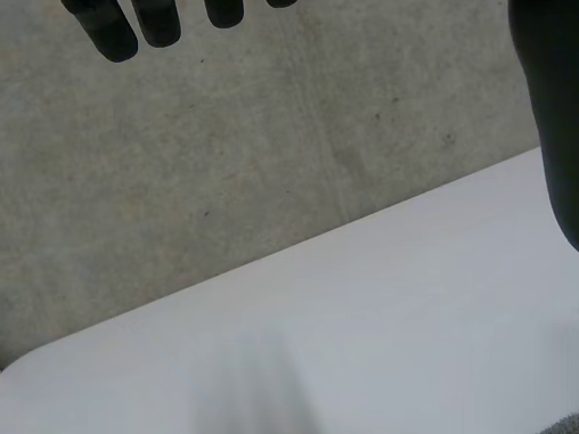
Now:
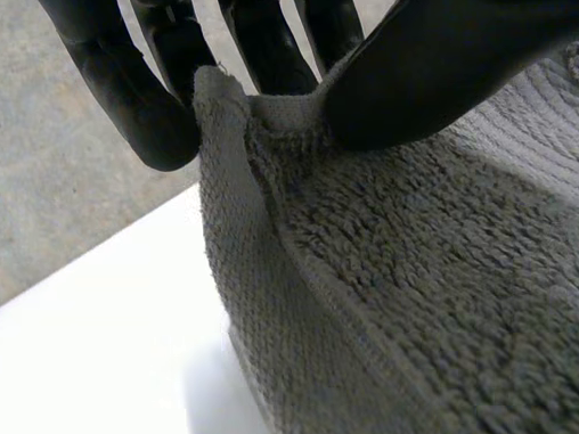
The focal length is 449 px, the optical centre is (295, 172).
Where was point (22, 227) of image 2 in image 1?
[74, 290]
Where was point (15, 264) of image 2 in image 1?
[63, 315]
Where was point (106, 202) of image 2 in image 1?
[137, 282]
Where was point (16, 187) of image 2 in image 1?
[76, 262]
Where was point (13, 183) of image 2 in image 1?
[74, 259]
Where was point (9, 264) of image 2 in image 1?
[59, 315]
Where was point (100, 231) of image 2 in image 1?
[128, 303]
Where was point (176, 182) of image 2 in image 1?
[191, 277]
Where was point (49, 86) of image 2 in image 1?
[114, 195]
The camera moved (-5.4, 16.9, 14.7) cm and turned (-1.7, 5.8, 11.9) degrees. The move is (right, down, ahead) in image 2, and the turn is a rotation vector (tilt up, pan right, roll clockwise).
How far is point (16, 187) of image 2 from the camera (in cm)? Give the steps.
Same point in image 1: (76, 262)
Lens distortion: small
Without the rotation = (76, 262) rotated by (1.7, -5.8, -11.9) degrees = (42, 303)
Parallax in y = 303 - 187 = 116 px
Pixels from centre = 303 - 172 = 131 px
Depth = (focal length * move down - pixels from centre * move ahead) / parallax = (449 * 16.9 - 131 * 14.7) / 116 = (7588.1 - 1925.7) / 116 = 5662.4 / 116 = 48.8 cm
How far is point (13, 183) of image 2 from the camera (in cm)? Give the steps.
Same point in image 1: (74, 259)
Lens distortion: small
Without the rotation = (74, 259) rotated by (1.7, -5.8, -11.9) degrees = (40, 300)
Parallax in y = 300 - 183 = 117 px
Pixels from centre = 300 - 172 = 128 px
Depth = (focal length * move down - pixels from centre * move ahead) / parallax = (449 * 16.9 - 128 * 14.7) / 117 = (7588.1 - 1881.6) / 117 = 5706.5 / 117 = 48.8 cm
